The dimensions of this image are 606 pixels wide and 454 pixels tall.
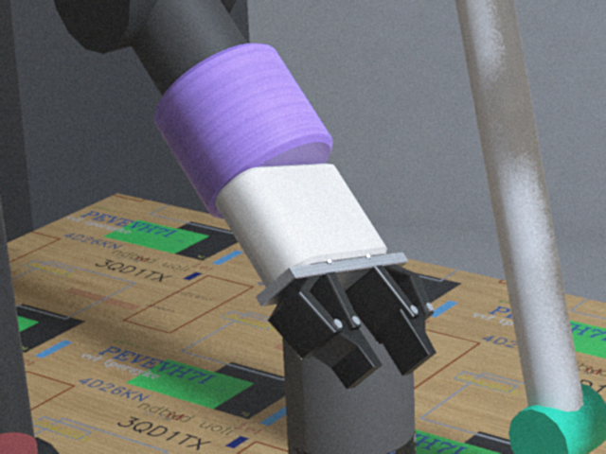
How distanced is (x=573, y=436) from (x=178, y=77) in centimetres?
53.9

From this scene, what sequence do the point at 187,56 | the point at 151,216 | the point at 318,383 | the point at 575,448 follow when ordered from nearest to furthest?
the point at 187,56 < the point at 318,383 < the point at 575,448 < the point at 151,216

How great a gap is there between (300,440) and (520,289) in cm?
19.5

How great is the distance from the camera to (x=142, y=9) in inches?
35.89

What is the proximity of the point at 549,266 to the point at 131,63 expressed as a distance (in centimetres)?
116.0

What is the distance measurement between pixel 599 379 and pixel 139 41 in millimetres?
874

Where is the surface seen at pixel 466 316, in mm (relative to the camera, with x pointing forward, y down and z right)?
(1833, 88, 160)

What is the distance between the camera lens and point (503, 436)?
1.595 m

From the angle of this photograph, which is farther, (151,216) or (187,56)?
(151,216)

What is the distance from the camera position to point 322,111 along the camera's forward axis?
433.5 cm

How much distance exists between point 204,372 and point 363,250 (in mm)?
861

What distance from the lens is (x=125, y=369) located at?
175.3 centimetres

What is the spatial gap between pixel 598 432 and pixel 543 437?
0.045 meters

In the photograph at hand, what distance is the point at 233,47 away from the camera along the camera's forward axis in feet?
2.956

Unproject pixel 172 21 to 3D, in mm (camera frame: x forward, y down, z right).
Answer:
(912, -100, -63)

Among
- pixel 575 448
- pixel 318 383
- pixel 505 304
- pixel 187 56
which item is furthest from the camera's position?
pixel 505 304

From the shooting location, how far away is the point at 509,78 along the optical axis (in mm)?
1284

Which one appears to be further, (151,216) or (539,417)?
(151,216)

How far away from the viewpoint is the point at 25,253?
204.4 centimetres

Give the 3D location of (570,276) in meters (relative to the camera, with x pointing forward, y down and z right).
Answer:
(4.044, 0.107, 0.578)

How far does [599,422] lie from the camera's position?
4.439 feet

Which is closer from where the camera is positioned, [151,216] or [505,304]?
[505,304]

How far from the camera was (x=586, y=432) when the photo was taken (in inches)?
52.80
